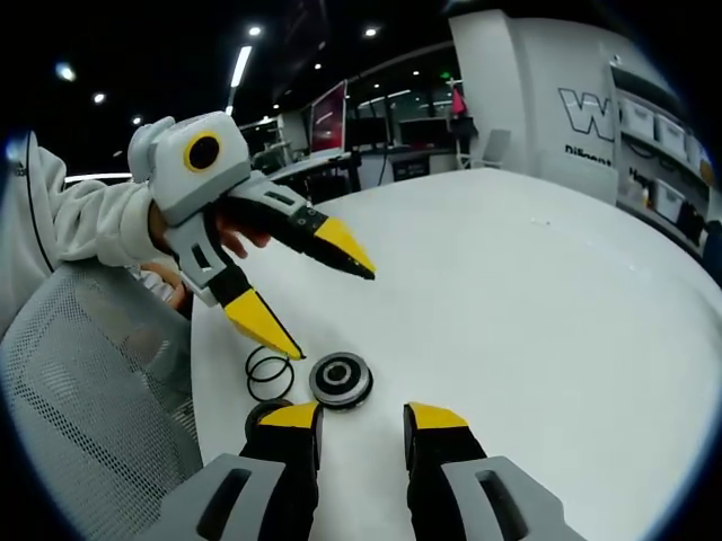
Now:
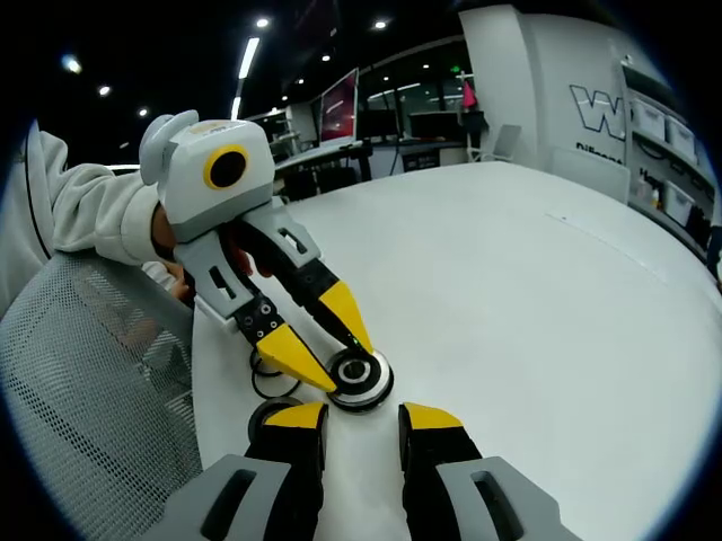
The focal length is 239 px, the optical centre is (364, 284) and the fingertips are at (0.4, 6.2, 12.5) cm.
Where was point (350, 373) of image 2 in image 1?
[333, 376]
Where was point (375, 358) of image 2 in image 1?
[356, 363]
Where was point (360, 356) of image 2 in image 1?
[343, 360]
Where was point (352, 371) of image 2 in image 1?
[335, 374]
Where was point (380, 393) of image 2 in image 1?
[360, 393]
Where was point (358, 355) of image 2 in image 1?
[341, 359]
